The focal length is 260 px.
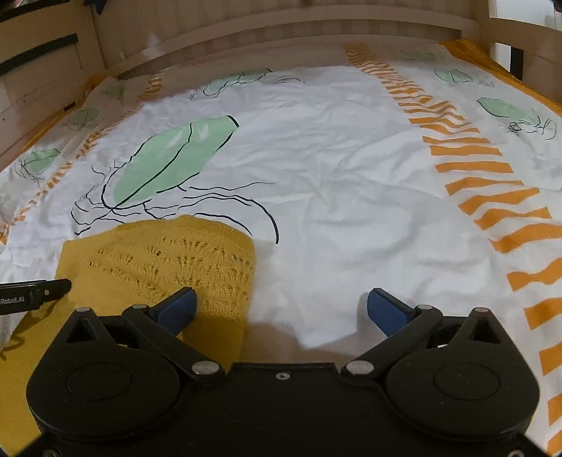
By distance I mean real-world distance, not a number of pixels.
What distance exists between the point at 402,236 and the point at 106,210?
33.2cm

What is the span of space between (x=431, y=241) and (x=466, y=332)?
0.105 metres

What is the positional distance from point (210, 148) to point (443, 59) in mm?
787

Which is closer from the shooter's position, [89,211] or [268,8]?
[89,211]

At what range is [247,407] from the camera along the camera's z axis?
1.76 inches

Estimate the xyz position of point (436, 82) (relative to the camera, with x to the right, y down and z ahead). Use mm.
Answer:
(331, -324, 432)

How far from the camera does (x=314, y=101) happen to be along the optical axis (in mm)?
392

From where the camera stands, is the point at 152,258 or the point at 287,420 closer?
the point at 287,420

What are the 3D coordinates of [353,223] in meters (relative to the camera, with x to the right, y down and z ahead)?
(0.048, -0.006, 0.180)

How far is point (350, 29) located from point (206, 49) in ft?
1.999

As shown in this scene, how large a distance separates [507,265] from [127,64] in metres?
1.449

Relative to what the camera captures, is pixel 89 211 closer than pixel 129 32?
Yes

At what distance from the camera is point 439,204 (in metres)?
0.184

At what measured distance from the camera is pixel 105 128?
2.090 ft

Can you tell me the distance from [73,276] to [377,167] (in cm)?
28.0

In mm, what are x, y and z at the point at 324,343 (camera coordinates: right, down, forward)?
(20, 56, 121)

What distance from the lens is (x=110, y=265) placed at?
0.482 feet

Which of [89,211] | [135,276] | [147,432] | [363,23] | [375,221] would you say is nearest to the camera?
[147,432]

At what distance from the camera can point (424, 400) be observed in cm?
4.1

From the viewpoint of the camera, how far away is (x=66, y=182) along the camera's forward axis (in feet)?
1.294

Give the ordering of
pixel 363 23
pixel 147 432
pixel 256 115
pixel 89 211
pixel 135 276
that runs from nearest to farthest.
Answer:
pixel 147 432
pixel 135 276
pixel 89 211
pixel 256 115
pixel 363 23

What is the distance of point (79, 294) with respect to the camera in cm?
13.4

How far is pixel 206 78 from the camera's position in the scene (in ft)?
2.616
